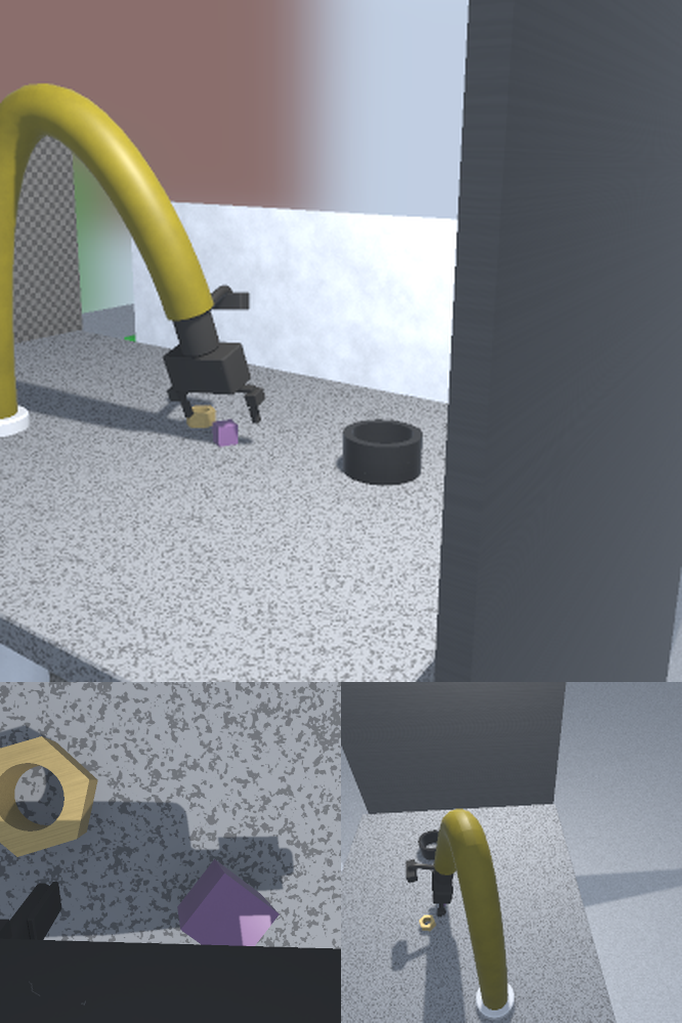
Say the depth of the spot at pixel column 84, row 719. Give it in inches. Roughly is fine. -> 6 inches
From the camera, how far is the spot at pixel column 316, row 916? Give it in inches. Roughly is fine. -> 7 inches
Is the block at column 224, row 909 at a shallower depth than the spot at pixel column 196, row 866? -> yes
Which has the larger distance to the camera, the spot at pixel column 76, row 811 or the spot at pixel column 143, row 842? -> the spot at pixel column 143, row 842
How far apart are the block at column 224, row 909 and the nut at column 1, row 798 in real space, point to point? Give it in inches. Roughly is fine. -> 4 inches
Looking at this photo, what's the depth of the nut at column 1, row 798? Give it in inches. Roughly is fine. -> 6 inches
depth of the spot at pixel column 291, row 773
Give it in inches. Roughly is fine. -> 6 inches
i need the depth for the spot at pixel column 93, row 796
Give it in inches. Roughly is fine. -> 6 inches
